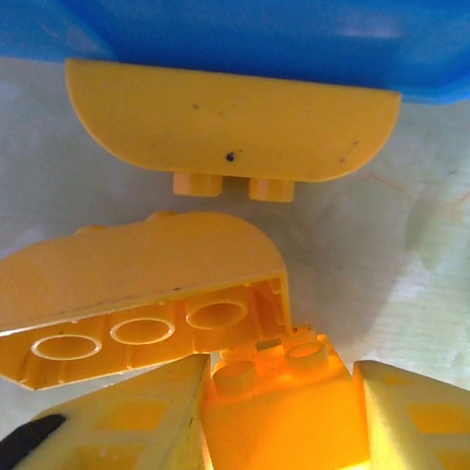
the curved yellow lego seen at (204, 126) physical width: 1.9 centimeters.
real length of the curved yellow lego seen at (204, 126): 5.6 centimeters.
